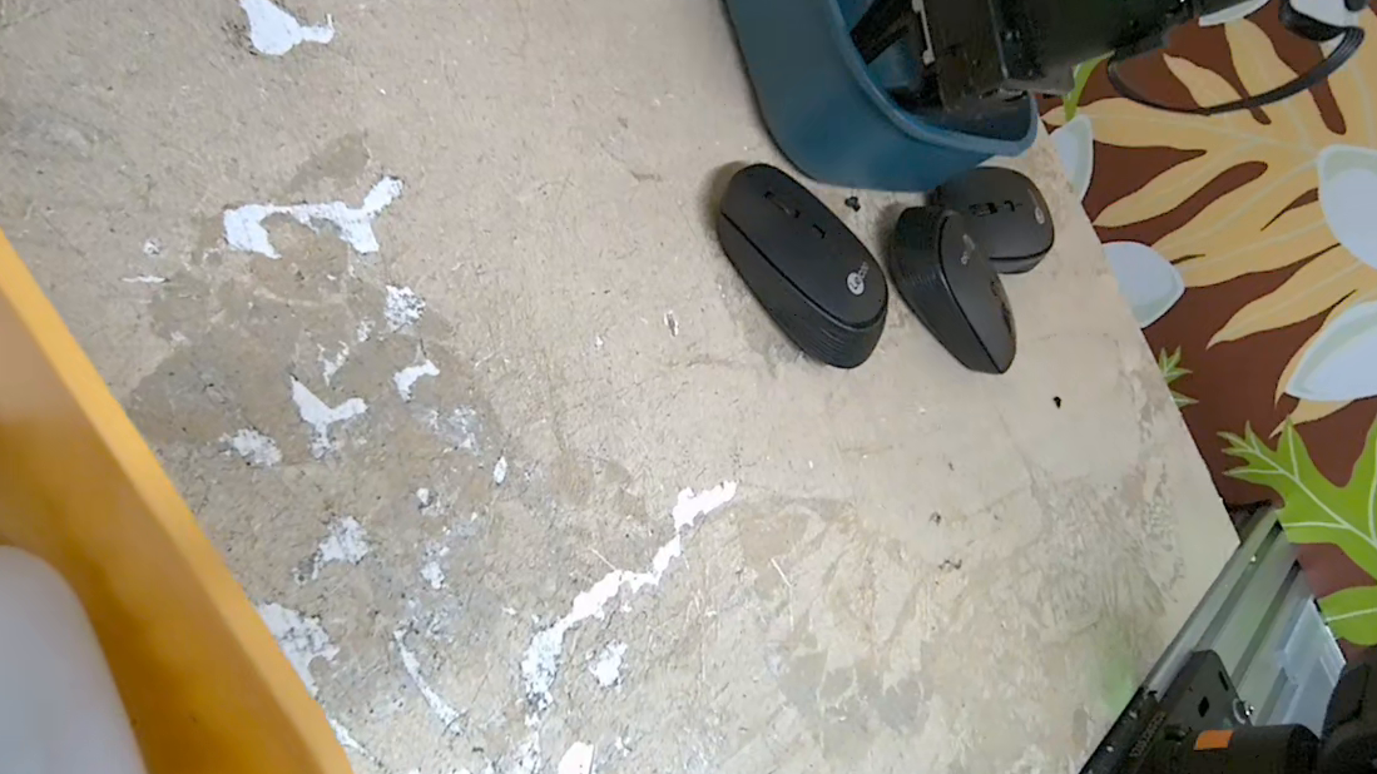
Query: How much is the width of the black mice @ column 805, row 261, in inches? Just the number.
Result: 2.0
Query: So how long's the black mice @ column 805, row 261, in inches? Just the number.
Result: 3.6
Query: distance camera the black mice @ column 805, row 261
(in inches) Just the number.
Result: 14.3
